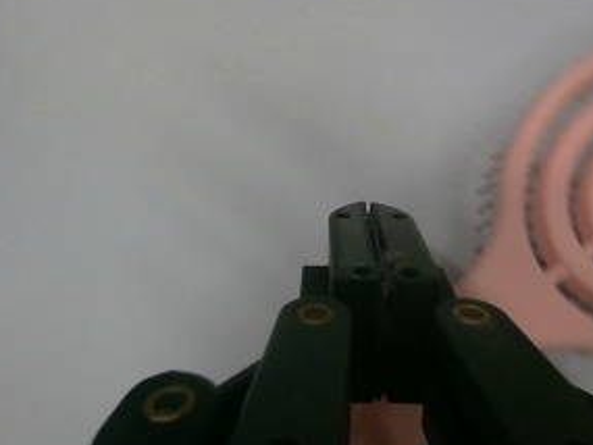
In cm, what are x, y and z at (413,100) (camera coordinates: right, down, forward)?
(3.9, -4.0, 14.7)

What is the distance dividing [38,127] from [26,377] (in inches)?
3.13

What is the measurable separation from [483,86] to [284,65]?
6.8cm

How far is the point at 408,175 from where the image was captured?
13.7cm

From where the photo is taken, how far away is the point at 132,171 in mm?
144

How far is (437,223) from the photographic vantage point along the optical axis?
13.1 centimetres

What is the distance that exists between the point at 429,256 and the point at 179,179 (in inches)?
3.41

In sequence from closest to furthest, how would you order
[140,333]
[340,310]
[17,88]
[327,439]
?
[327,439] → [340,310] → [140,333] → [17,88]

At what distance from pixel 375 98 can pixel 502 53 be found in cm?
4.9

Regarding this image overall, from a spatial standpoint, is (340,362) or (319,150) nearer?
(340,362)

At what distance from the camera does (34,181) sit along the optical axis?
14.5 centimetres

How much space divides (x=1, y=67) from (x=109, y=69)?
0.04 meters

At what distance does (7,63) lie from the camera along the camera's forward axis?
164mm

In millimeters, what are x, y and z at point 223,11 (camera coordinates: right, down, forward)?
(-27, -78, 167)

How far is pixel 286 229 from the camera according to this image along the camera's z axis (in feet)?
0.44

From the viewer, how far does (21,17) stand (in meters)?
0.17

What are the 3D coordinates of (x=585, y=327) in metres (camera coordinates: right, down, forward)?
(0.058, 0.021, 0.088)

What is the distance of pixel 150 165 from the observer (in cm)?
14.5

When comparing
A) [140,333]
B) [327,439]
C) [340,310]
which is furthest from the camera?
[140,333]

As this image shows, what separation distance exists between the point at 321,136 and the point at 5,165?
101mm

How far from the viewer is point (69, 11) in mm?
172

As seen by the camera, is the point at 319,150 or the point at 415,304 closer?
the point at 415,304
